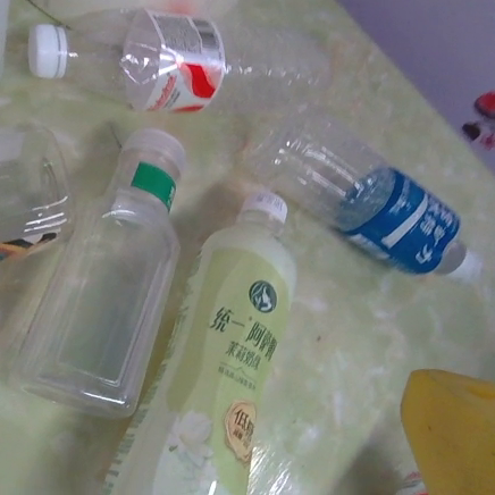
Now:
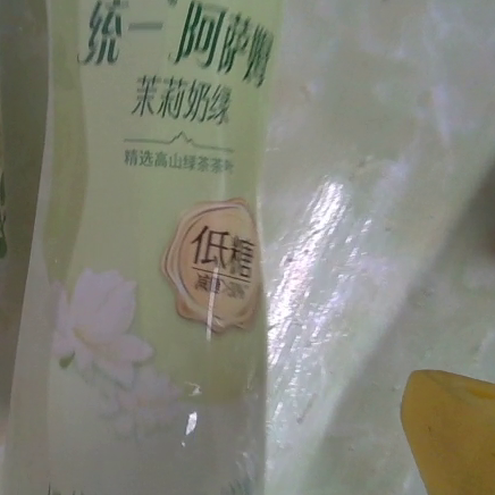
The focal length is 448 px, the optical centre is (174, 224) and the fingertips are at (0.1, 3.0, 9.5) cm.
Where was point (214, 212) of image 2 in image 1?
[245, 405]
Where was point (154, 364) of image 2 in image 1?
[212, 460]
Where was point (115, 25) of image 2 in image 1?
[226, 318]
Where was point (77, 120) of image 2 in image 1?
[200, 347]
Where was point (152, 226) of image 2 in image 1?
[222, 400]
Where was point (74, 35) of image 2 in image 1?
[208, 315]
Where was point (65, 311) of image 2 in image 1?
[177, 425]
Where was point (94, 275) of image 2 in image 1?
[194, 413]
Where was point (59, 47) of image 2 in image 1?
[198, 316]
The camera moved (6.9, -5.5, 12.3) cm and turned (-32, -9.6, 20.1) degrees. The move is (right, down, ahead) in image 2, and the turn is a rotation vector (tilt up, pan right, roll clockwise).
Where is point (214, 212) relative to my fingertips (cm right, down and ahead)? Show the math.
Same point in image 1: (245, 405)
Lens distortion: small
With the camera's turn undone = (245, 405) rotated by (32, 9.6, -20.1) degrees = (335, 103)
Disparity in x = 335 - 214 = 121 px
Pixels from centre = 335 - 174 = 161 px
Depth = (focal length * move right - pixels from centre * move ahead) / disparity = (448 * 6.9 - 161 * 12.3) / 121 = (3091.2 - 1980.3) / 121 = 1110.9 / 121 = 9.2 cm
Right of the camera = (x - centre x) * depth / focal length = (214 - 174) * 9.2 / 448 = 0.8 cm
Down from the camera = (y - centre y) * depth / focal length = (212 - 224) * 9.2 / 448 = -0.2 cm
Offset = (right, down, depth) - fingertips = (0.8, -0.2, 9.2) - (0.1, 3.0, 9.5) = (0.7, -3.2, -0.3) cm
If I closed now, would that point be between the fingertips? no
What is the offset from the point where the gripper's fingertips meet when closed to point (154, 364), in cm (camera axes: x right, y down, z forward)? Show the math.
Same point in image 1: (212, 460)
Lens distortion: small
With the camera's turn undone = (212, 460) rotated by (32, 9.6, -20.1) degrees = (313, 161)
Disparity in y = 161 - 364 = -203 px
Pixels from centre = 161 - 224 = -63 px
Depth = (focal length * move down - pixels from centre * move ahead) / disparity = (448 * (-5.5) - (-63) * 12.3) / (-203) = (-2464 - (-774.9)) / (-203) = -1689.1 / (-203) = 8.3 cm
Right of the camera = (x - centre x) * depth / focal length = (154 - 174) * 8.3 / 448 = -0.4 cm
Down from the camera = (y - centre y) * depth / focal length = (364 - 224) * 8.3 / 448 = 2.6 cm
Offset = (right, down, depth) - fingertips = (-0.4, 2.6, 8.3) - (0.1, 3.0, 9.5) = (-0.5, -0.4, -1.2) cm
If I closed now, would that point be between the fingertips? yes
